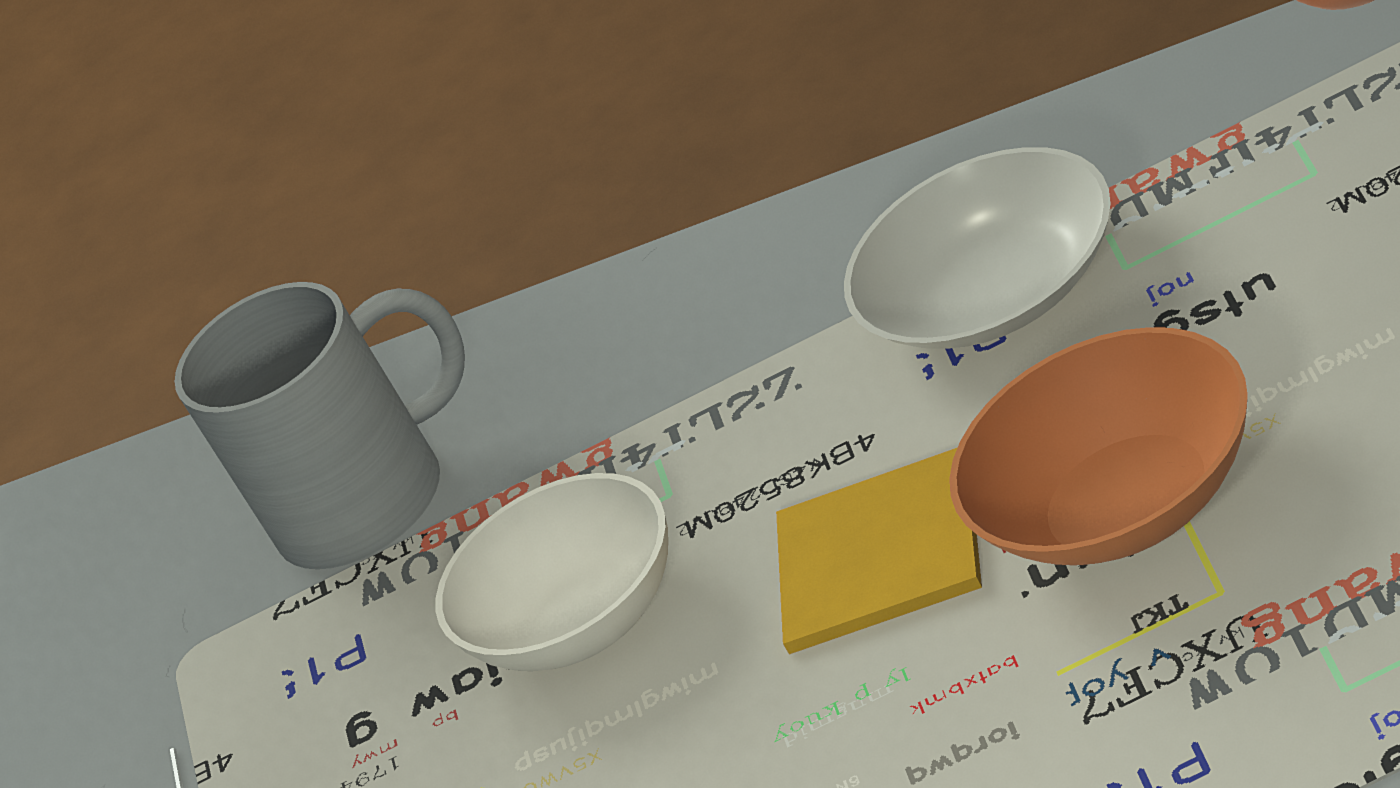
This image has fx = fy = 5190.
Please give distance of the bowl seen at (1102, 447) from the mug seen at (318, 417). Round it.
Close to 0.3m.

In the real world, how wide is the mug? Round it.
Probably around 0.1m.

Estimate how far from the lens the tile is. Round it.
2.0m, roughly.

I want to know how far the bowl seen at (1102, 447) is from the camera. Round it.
About 2.0m.

